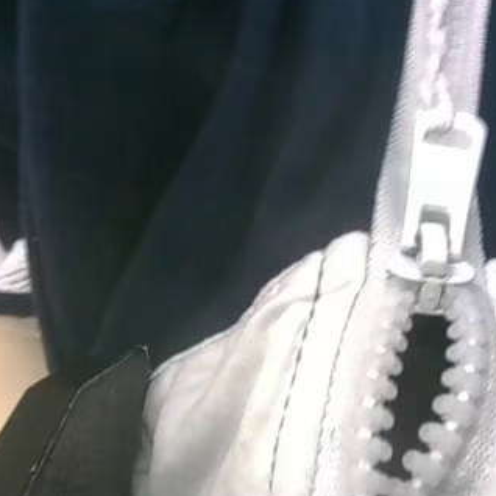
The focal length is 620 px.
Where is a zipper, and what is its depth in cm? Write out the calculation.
Pixel: (425, 262)
Edges: (370, 252), (480, 266)
Apparent size = sqrt((480 - 370)**2 + (266 - 252)**2) = 111 px
True size ~ 1.5 cm
Depth = focal length * true size / apparent size = 620 * 1.5 / 111 = 8.4 cm
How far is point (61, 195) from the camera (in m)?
0.092
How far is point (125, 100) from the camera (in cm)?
9.0
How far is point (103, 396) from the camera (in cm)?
8.3
